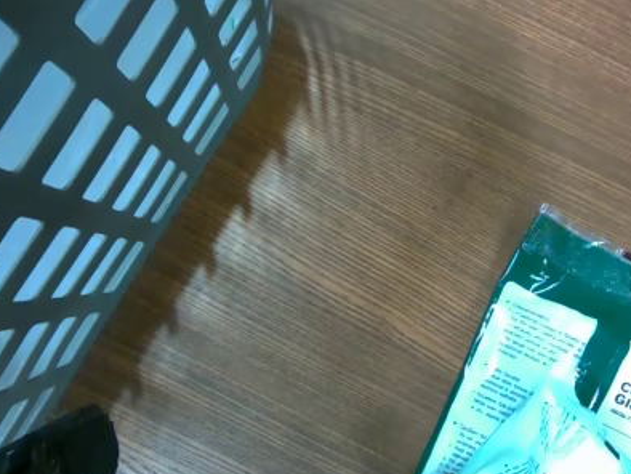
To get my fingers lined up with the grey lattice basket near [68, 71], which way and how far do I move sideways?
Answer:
left by 7.4 cm
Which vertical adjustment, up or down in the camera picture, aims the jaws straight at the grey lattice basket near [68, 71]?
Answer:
up
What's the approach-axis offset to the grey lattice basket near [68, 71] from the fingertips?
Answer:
about 5.5 cm
